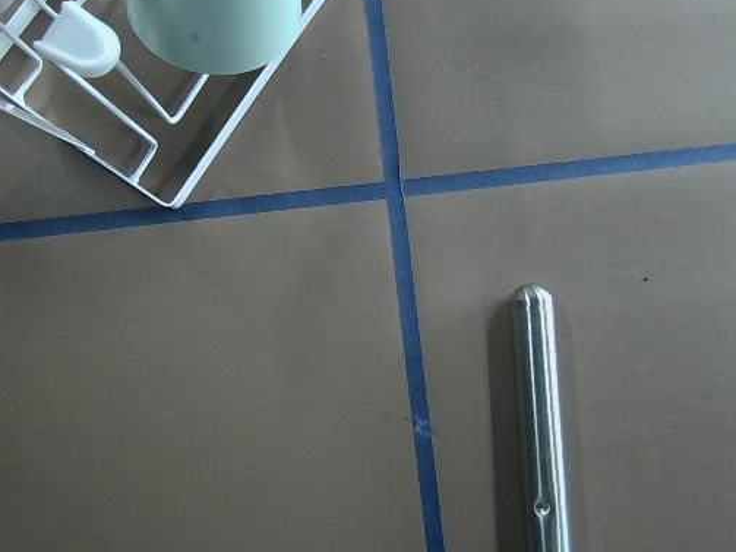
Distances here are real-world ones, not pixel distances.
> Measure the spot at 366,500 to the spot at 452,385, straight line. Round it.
0.08 metres
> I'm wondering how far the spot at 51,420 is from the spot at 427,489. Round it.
0.21 metres
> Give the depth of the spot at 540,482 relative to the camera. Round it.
0.36 metres
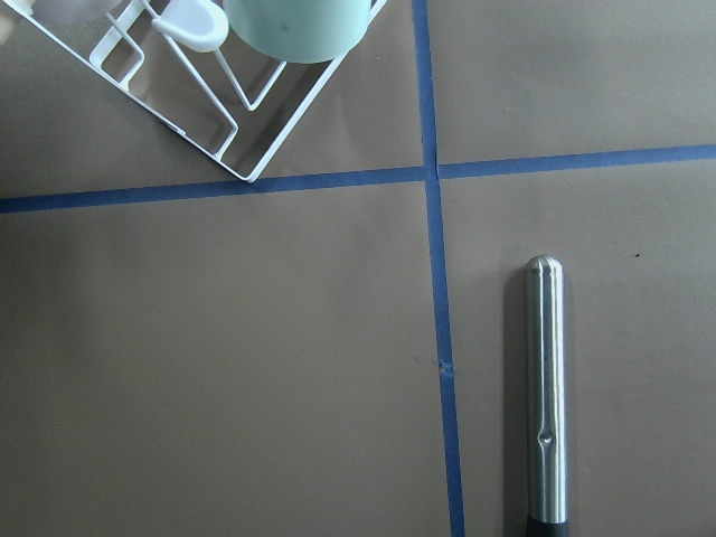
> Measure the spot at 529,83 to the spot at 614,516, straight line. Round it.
0.30 metres
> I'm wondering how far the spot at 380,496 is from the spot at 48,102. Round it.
0.35 metres
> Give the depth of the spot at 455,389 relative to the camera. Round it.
0.35 metres
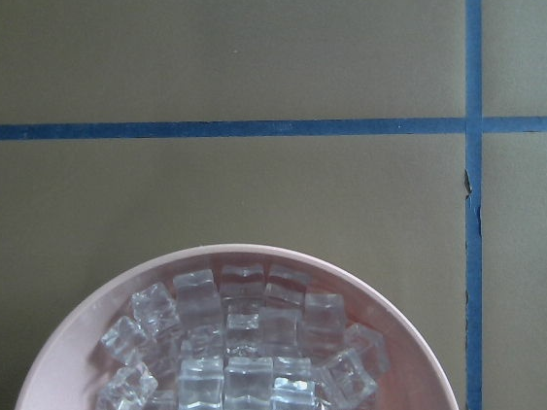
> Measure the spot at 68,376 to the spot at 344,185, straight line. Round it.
0.19 metres
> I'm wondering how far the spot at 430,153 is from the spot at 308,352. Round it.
0.15 metres
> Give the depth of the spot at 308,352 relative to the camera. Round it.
0.24 metres
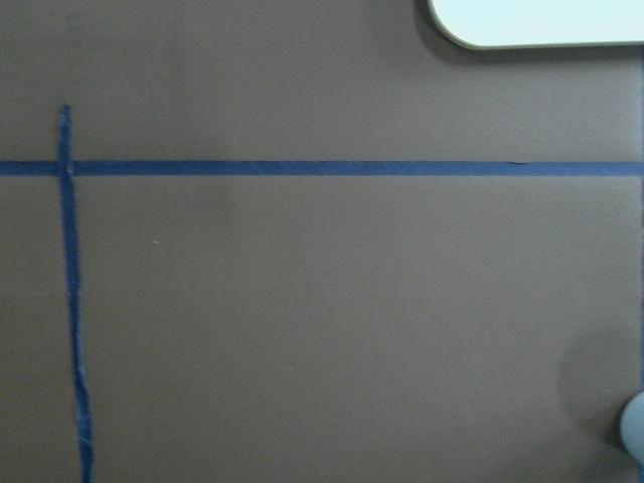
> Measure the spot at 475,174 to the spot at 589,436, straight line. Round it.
0.21 metres
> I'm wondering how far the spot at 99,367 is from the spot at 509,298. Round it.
0.28 metres
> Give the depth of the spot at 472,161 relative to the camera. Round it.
0.32 metres
